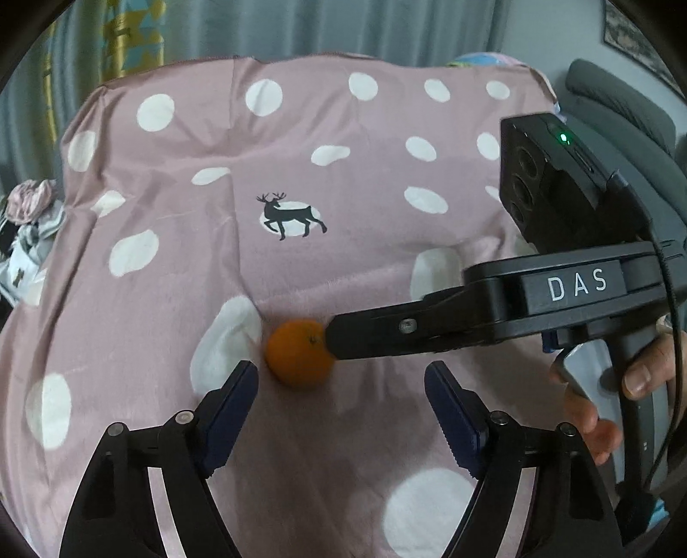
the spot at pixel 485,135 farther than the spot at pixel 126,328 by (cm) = 31.7
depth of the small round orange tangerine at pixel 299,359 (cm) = 14.6
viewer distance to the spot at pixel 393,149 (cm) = 44.4
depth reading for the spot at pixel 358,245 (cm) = 26.1
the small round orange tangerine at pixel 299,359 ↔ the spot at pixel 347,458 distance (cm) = 6.8
